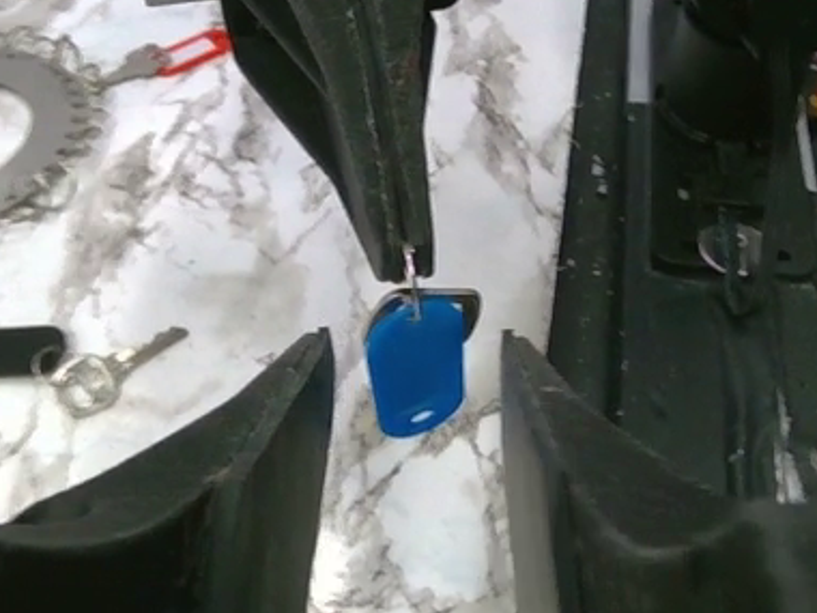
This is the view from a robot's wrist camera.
Input: Which is it in the photo: is the black tag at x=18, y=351 to the left or to the right of the blue key?
Output: Left.
Input: With respect to the camera, is the black tag moved farther or closer when it's brought to the blue key?
Output: Closer.
Input: Would a finger opening of 0.009 metres be too small for the blue key? Reply YES or NO.
Output: YES.
